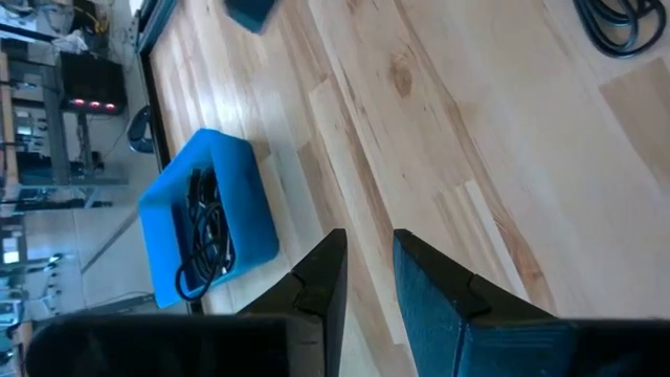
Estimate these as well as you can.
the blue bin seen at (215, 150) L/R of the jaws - left
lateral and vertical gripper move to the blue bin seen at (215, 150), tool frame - left: 16.0 cm, down: 3.8 cm
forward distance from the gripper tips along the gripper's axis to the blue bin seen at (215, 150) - 30.7 cm
